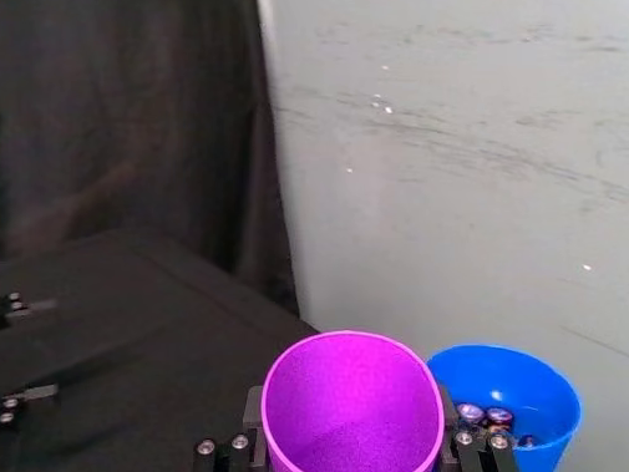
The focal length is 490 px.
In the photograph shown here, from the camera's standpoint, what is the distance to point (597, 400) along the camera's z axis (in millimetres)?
604

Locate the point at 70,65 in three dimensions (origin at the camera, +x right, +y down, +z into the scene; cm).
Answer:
(-37.0, -25.9, 73.9)

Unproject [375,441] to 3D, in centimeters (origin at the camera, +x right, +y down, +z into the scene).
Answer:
(2.1, 7.1, 16.8)

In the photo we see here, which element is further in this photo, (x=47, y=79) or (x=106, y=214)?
(x=106, y=214)

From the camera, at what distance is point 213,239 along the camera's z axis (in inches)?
36.59

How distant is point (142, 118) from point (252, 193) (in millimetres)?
237

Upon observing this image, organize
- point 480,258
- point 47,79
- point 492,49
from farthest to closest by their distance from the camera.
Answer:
point 47,79, point 480,258, point 492,49

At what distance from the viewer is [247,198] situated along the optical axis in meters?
0.94

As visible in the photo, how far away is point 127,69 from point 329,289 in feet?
1.79

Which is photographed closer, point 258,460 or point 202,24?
point 258,460

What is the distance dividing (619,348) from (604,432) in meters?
0.13

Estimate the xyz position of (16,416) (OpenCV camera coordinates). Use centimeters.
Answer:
(-19.7, 12.0, 31.8)

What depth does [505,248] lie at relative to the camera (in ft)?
2.11

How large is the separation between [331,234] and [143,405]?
548 millimetres

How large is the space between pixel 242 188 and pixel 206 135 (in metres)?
0.12

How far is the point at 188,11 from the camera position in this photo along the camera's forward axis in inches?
31.62

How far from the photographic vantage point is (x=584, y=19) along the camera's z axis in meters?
0.49

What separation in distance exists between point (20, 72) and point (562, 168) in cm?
74.1

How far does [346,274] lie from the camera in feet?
3.08

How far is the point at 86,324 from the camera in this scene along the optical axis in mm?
569

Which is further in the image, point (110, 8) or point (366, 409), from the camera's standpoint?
point (110, 8)

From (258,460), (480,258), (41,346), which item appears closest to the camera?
(258,460)

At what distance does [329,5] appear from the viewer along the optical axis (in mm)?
765
